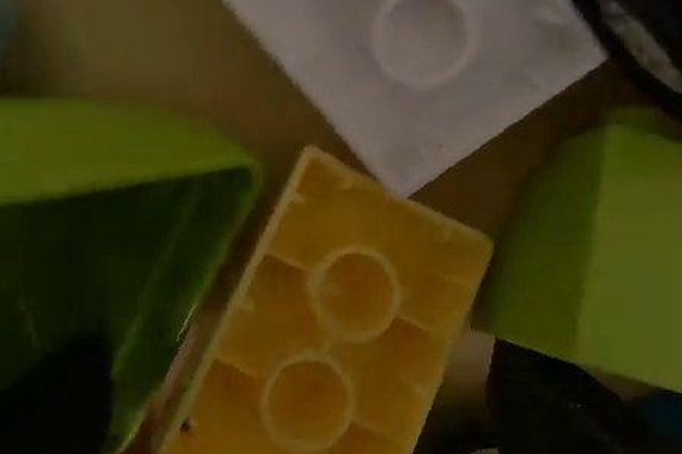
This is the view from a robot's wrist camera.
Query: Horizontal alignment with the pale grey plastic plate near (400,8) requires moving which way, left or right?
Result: Hmm, right.
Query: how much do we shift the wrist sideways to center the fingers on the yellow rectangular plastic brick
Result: Just about 0.8 centimeters to the right.
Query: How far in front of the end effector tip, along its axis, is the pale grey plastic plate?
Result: It's 0.5 centimeters.
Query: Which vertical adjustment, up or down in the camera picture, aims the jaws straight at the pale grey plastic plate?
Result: Up, in the image.
